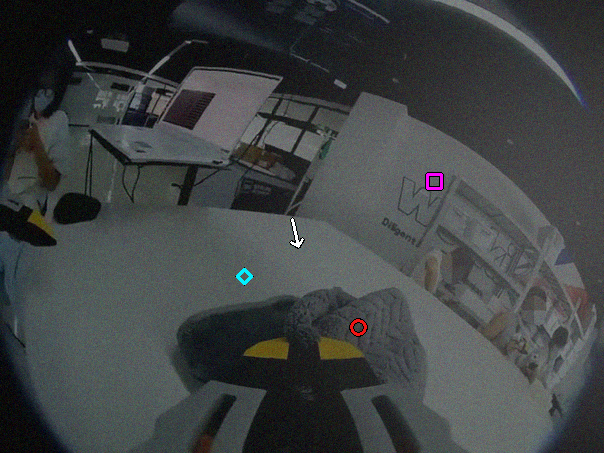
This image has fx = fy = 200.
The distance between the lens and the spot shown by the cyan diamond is 30.9 cm.
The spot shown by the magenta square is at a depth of 235.1 cm.
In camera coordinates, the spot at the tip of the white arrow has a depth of 56.0 cm.
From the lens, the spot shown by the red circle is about 11.1 cm away.
